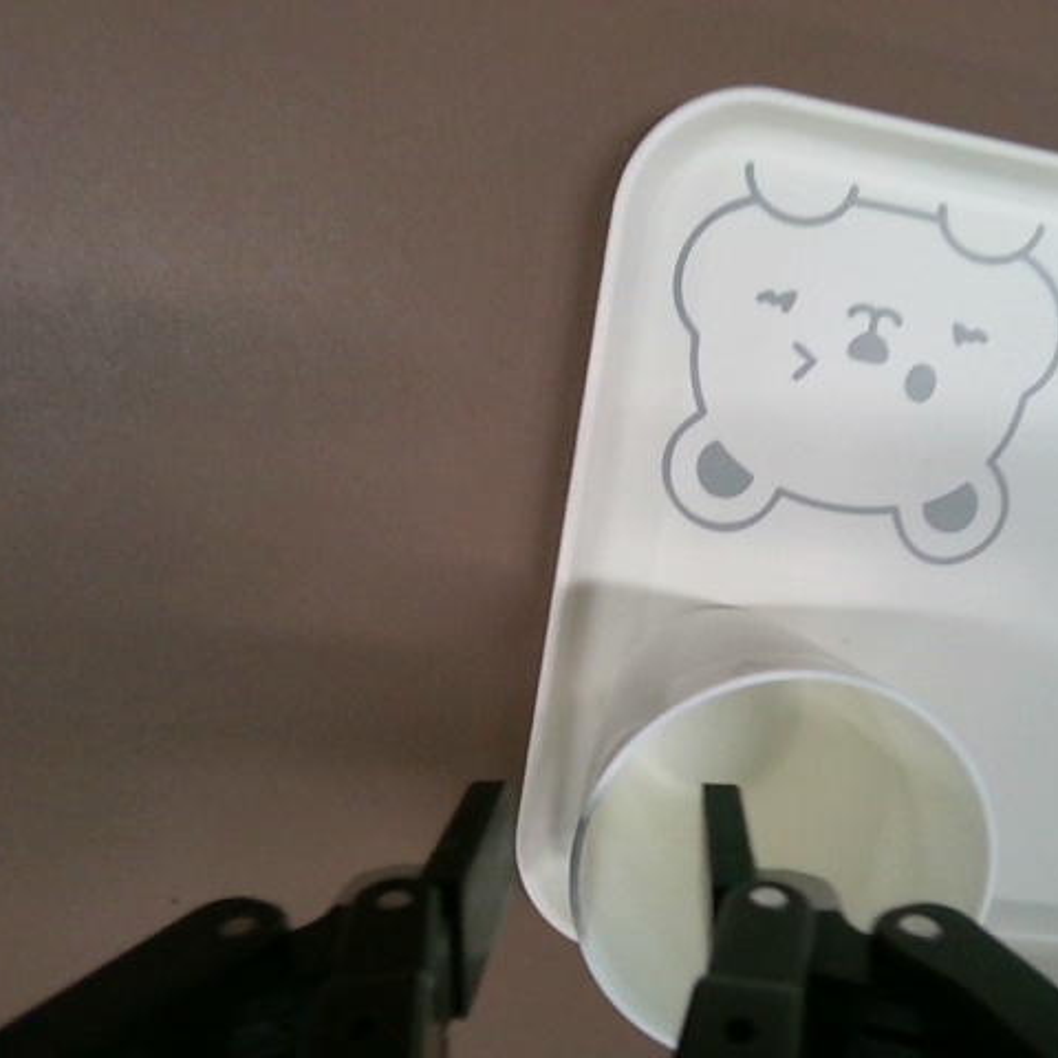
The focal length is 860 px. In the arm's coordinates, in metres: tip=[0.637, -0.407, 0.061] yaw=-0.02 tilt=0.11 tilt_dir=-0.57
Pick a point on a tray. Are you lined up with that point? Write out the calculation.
Tray: at (979, 408)
Where the gripper would land: (601, 861)
Offset right in the image ≈ 0.101 m
Offset up in the image ≈ 0.085 m
Image right, in the arm's axes = (cos(yaw), sin(yaw)) = (cos(-0.02), sin(-0.02)) = (1.000, -0.020)
Image up, in the arm's axes = (-sin(yaw), cos(yaw)) = (0.020, 1.000)
Move = offset right · image right + offset up · image up = 0.101 · (1.000, -0.020) + 0.085 · (0.020, 1.000) = (0.103, 0.083) m
Goal = tip + move = (0.637, -0.407) + (0.103, 0.083) = (0.740, -0.324) m
Length of the move = √(0.103² + 0.083²) = 0.132 m
Lined up (within 0.02 m)? 0.132 ≥ 0.02, so no
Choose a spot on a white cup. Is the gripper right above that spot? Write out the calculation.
White cup: at (865, 799)
Where the gripper would land: (601, 861)
Offset right in the image ≈ 0.061 m
Offset up in the image ≈ -0.004 m
Image right, in the arm's axes = (cos(yaw), sin(yaw)) = (cos(-0.02), sin(-0.02)) = (1.000, -0.020)
Image up, in the arm's axes = (-sin(yaw), cos(yaw)) = (0.020, 1.000)
Move = offset right · image right + offset up · image up = 0.061 · (1.000, -0.020) + (-0.004) · (0.020, 1.000) = (0.061, -0.005) m
Goal = tip + move = (0.637, -0.407) + (0.061, -0.005) = (0.698, -0.412) m
Length of the move = √(0.061² + (-0.005)²) = 0.061 m
Lined up (within 0.02 m)? 0.061 ≥ 0.02, so no
